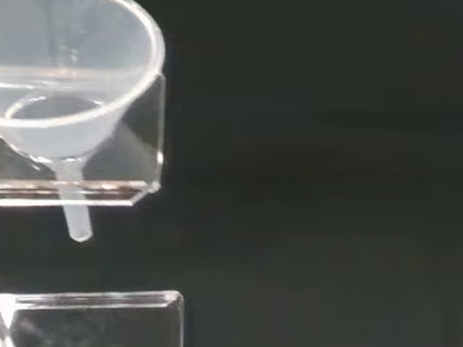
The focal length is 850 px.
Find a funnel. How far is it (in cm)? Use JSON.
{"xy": [42, 59], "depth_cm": 36.4}
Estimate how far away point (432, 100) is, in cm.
68.6
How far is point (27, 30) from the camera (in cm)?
35.7
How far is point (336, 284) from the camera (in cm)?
55.3
